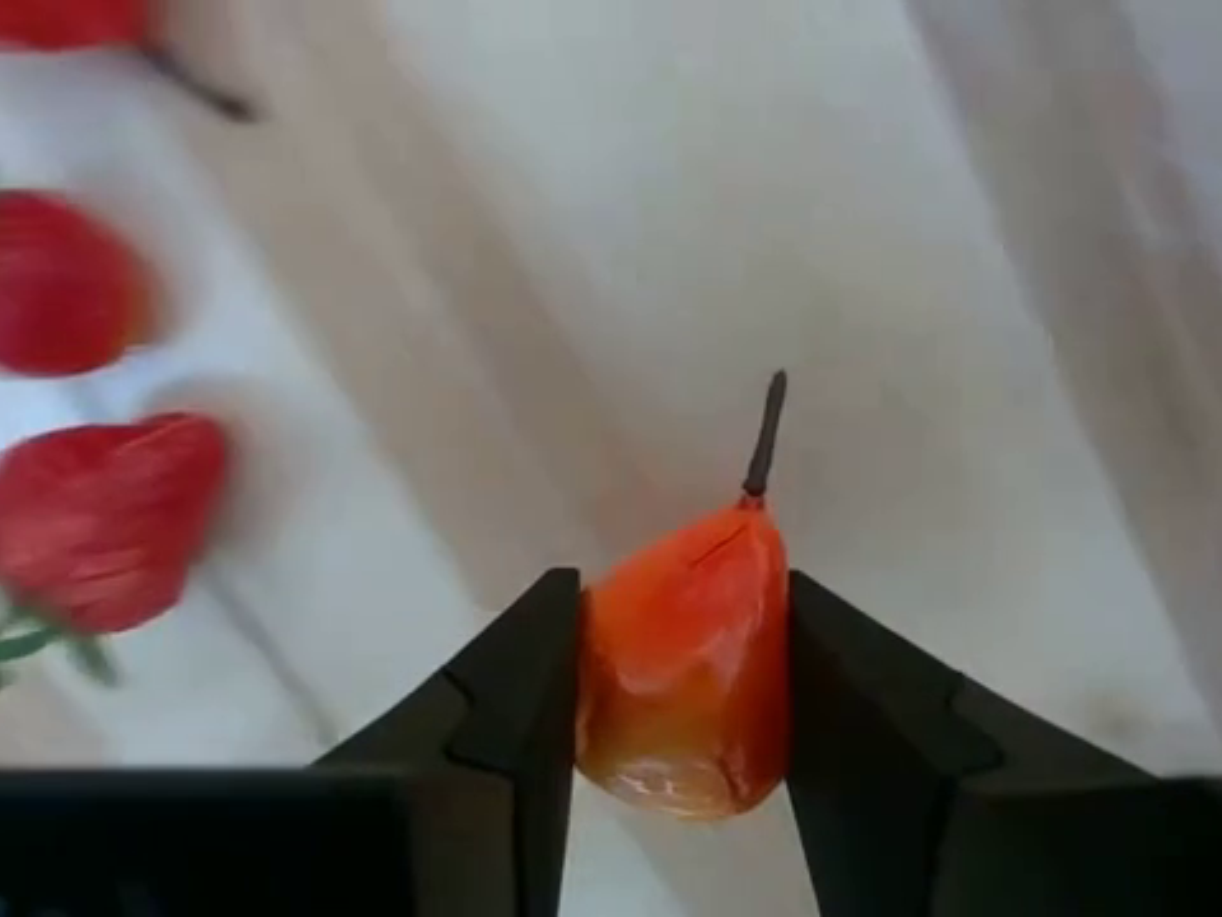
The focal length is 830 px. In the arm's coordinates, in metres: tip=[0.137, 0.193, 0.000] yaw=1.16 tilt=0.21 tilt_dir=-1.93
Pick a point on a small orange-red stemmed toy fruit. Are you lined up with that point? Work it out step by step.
Small orange-red stemmed toy fruit: pixel (688, 655)
Going straight down, the gripper lands at: (677, 604)
Offset right in the image ≈ 0.003 m
Offset up in the image ≈ 0.005 m (measured in the arm's xy plane; from this camera angle, the point appears below the landing spot)
Image right, in the arm's axes = (cos(yaw), sin(yaw)) = (cos(1.16), sin(1.16)) = (0.399, 0.917)
Image up, in the arm's axes = (-sin(yaw), cos(yaw)) = (-0.917, 0.399)
Move = offset right × image right + offset up × image up = 0.003 × (0.399, 0.917) + 0.005 × (-0.917, 0.399) = (-0.003, 0.005) m
Goal = tip + move = (0.137, 0.193) + (-0.003, 0.005) = (0.134, 0.198) m
Distance to move = √((-0.003)² + 0.005²) = 0.006 m
Lined up (within 0.02 m)? 0.006 < 0.02, so yes
